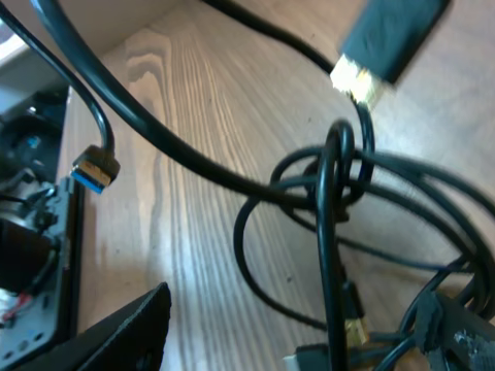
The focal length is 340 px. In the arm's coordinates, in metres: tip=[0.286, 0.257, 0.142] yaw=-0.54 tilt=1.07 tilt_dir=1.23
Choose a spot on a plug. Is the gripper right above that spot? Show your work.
Plug: pixel (396, 22)
Going straight down, the gripper lands at: (378, 368)
Error right in the image ≈ 0.039 m
Error up in the image ≈ 0.038 m
Image right, in the arm's axes = (cos(yaw), sin(yaw)) = (cos(-0.54), sin(-0.54)) = (0.858, -0.514)
Image up, in the arm's axes = (-sin(yaw), cos(yaw)) = (0.514, 0.858)
Move = error right × image right + error up × image up = 0.039 × (0.858, -0.514) + 0.038 × (0.514, 0.858) = (0.053, 0.013) m
Target = tip + move = (0.286, 0.257) + (0.053, 0.013) = (0.339, 0.270) m
Distance to move = √(0.053² + 0.013²) = 0.055 m
Lined up (within 0.02 m)? 0.055 ≥ 0.02, so no
